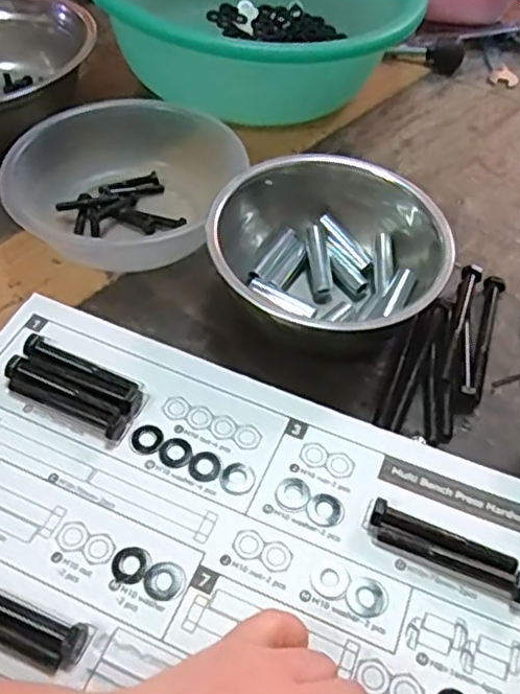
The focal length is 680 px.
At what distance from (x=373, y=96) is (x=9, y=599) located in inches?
24.28

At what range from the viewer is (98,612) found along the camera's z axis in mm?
353

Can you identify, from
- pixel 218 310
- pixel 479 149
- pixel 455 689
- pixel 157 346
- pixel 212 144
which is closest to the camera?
pixel 455 689

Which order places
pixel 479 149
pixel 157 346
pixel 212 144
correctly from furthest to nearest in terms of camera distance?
pixel 479 149
pixel 212 144
pixel 157 346

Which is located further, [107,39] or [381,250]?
[107,39]

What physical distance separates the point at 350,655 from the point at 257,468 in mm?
113

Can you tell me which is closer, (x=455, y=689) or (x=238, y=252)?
(x=455, y=689)

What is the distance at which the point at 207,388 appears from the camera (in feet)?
1.462

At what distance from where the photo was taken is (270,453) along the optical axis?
418mm

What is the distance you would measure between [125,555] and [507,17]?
79.9 cm

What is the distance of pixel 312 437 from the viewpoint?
0.427 meters

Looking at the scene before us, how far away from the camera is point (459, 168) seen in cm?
65.3

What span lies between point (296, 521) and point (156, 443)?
0.317 feet

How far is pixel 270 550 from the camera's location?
380 mm

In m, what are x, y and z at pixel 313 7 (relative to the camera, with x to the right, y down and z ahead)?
(0.068, -0.427, 0.831)

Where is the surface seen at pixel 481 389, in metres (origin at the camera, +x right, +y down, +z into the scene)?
(0.158, 0.030, 0.487)

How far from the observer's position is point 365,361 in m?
0.497

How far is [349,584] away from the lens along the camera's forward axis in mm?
368

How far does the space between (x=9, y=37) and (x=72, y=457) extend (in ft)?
1.722

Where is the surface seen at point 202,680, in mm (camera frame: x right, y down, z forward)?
(-24, 136, 283)

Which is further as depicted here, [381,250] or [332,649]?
[381,250]

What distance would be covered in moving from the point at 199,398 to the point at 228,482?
0.203ft

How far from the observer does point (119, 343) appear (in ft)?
1.516
